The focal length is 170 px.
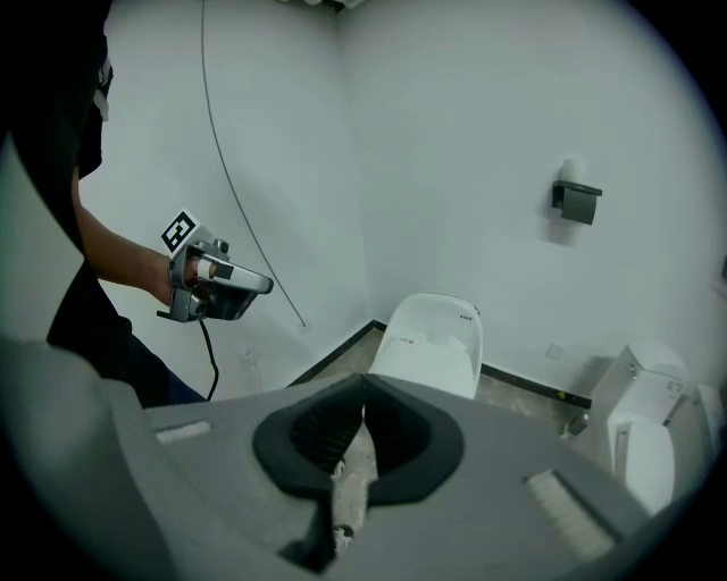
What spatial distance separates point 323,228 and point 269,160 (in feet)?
1.517

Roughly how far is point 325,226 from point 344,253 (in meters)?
0.230

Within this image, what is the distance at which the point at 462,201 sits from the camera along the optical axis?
68.4cm

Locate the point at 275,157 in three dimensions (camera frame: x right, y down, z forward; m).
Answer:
(-0.430, -0.646, 0.667)

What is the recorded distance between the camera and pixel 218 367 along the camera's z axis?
0.636 meters

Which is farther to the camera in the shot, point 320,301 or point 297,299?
point 320,301

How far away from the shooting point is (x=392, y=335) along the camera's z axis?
2.470ft

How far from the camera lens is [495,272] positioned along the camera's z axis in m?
0.704

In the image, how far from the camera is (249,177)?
0.614m

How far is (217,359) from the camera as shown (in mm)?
631

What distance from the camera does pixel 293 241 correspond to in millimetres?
849

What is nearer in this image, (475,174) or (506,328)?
(475,174)

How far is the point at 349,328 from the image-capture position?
1.301 meters

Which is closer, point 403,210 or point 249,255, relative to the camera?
point 249,255

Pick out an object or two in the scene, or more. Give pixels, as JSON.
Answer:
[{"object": "small dark wall fixture", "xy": [578, 199]}]

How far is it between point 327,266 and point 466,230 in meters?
0.793

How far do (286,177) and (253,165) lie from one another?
0.572 ft

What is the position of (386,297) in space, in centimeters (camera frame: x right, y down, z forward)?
(17.3, 6.9, 125.1)
